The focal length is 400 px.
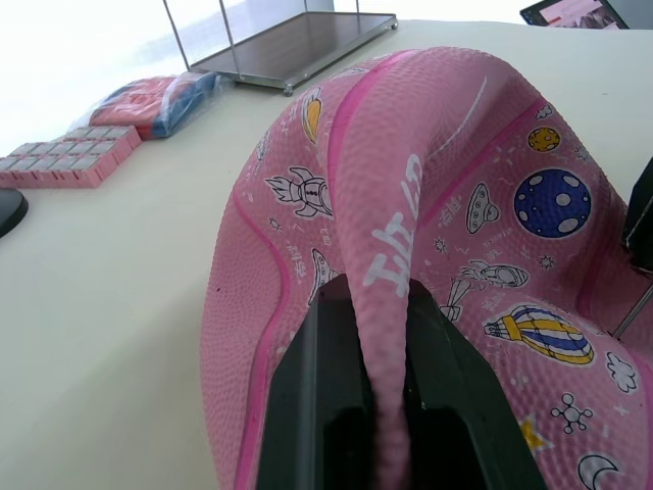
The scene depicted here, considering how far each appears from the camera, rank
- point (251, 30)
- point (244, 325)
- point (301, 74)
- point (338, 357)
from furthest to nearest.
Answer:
point (251, 30) → point (301, 74) → point (244, 325) → point (338, 357)

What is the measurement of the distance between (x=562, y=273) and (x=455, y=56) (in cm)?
9.1

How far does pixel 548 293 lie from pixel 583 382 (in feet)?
0.184

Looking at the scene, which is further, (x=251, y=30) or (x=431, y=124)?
(x=251, y=30)

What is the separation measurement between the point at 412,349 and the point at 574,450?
0.173ft

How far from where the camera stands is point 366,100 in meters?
0.078

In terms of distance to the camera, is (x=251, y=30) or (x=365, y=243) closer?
(x=365, y=243)

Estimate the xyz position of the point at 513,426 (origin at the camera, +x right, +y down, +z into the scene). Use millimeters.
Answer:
(26, 25, 56)

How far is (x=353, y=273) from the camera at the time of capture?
65 millimetres

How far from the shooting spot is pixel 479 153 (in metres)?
0.129

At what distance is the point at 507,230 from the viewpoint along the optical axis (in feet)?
0.458

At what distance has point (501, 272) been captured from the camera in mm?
138

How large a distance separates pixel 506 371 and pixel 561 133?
0.282ft

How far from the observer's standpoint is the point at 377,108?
7.6 centimetres

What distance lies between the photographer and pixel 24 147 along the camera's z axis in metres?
0.425

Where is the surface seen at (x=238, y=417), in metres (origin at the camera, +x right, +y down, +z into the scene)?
(-0.023, 0.044, 0.103)

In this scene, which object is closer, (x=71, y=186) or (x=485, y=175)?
(x=485, y=175)

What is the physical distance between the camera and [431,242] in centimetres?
12.6

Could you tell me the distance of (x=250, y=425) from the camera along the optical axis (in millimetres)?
98

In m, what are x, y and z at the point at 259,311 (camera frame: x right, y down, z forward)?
(-0.021, 0.021, 0.123)

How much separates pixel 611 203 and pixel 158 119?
1.390ft

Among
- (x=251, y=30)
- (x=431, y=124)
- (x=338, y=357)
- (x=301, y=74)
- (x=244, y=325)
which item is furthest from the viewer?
(x=251, y=30)
